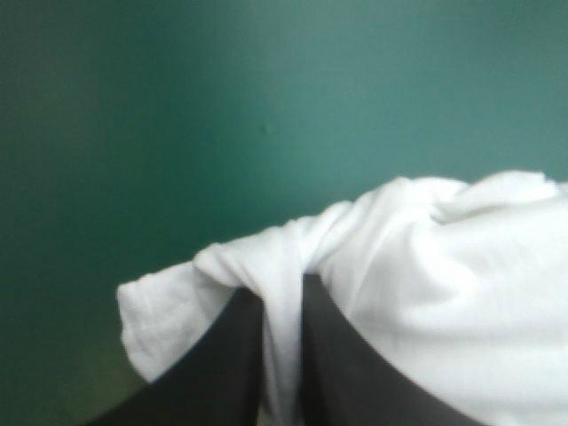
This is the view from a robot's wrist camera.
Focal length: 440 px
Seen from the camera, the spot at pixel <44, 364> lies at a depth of 15 cm.
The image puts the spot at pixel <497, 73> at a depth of 14 cm.
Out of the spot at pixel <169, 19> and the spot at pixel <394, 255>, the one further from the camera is the spot at pixel <169, 19>.
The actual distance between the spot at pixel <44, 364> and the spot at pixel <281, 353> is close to 9 cm.
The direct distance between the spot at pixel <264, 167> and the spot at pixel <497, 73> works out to 8 cm.
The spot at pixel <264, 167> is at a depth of 14 cm.
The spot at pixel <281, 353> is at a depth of 11 cm.
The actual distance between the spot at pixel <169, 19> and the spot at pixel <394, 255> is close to 11 cm.
